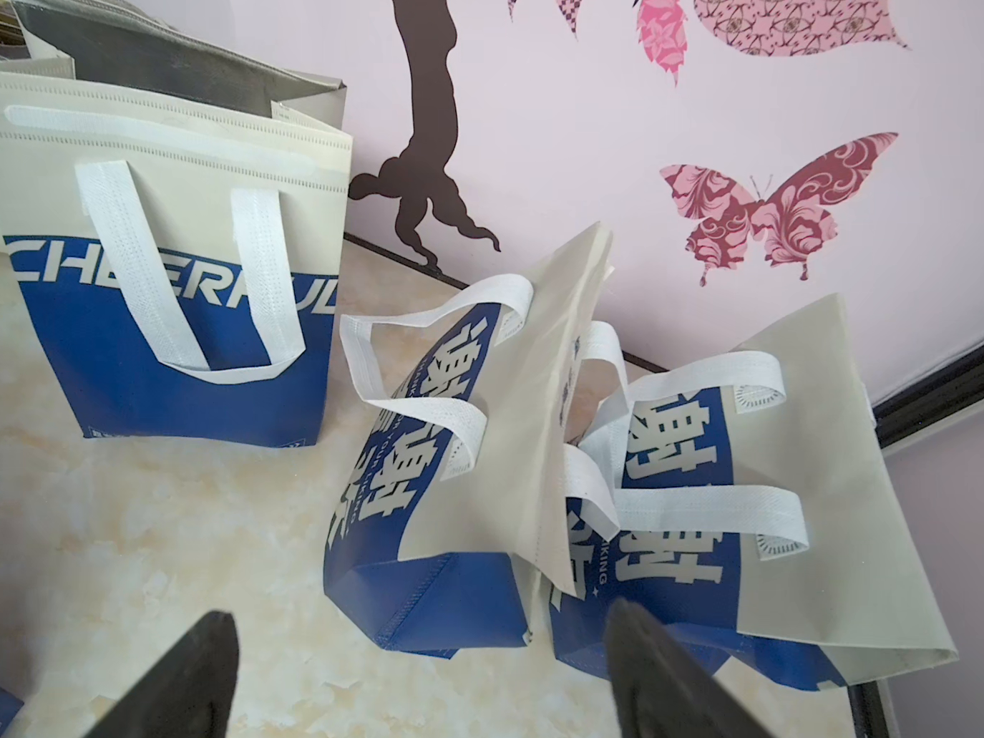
* **range to the takeout bag at column 173, row 206 from gripper tips:** 0.273 m
* **tool-frame planar end effector move to the white handle strap at column 106, row 179:** 0.175 m to the left / 0.053 m up
* **the white handle strap at column 106, row 179 camera depth:** 0.265 m
